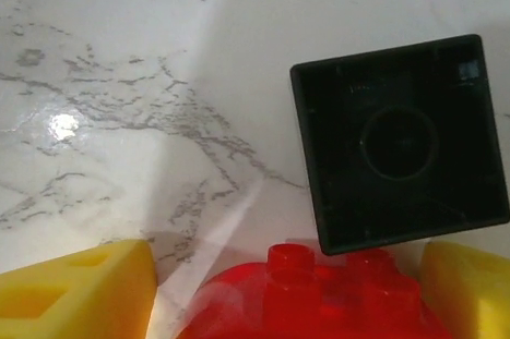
> open gripper how much for the upturned black lego at column 399, row 142 (millimetres)?
31 millimetres
> Say the depth of the red lego at column 306, row 327. I need it in millimetres.
63 millimetres
> Find the distance between the upturned black lego at column 399, row 142 and the camera. I need it in millimetres.
72 millimetres
